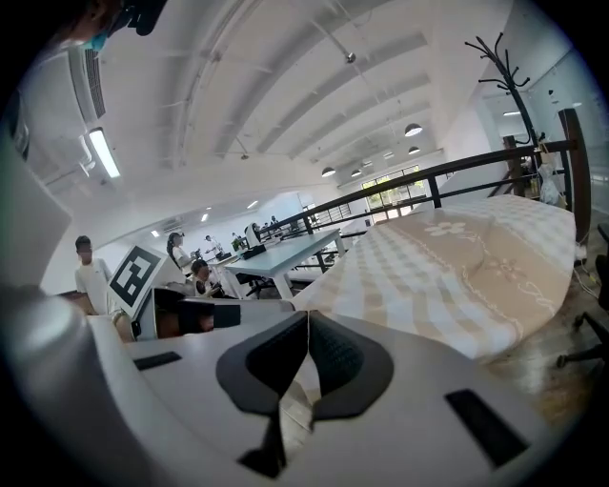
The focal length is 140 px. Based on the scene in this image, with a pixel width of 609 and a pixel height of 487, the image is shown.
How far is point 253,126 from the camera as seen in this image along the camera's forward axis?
9.822 feet

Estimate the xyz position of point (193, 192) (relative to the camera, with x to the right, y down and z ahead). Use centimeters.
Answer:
(-284.4, -128.9, 310.0)

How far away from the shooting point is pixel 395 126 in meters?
3.78

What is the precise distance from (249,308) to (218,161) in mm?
4812

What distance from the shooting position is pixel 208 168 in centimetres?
331.7

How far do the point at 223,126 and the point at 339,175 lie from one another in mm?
5778

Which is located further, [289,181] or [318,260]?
[289,181]

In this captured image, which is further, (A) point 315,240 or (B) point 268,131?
(B) point 268,131

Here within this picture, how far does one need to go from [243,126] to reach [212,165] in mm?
1424

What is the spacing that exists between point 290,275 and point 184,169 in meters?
3.81

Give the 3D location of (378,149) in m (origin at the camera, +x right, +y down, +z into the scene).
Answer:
(3.251, -4.167, 5.256)

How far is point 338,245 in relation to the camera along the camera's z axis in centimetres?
129.9

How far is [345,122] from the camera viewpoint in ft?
11.95

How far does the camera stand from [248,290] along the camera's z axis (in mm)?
2302

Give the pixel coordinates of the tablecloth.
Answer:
(457, 266)

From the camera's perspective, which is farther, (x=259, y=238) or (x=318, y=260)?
(x=259, y=238)

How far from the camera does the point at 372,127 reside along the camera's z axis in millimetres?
4028

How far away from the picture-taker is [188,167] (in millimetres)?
2950
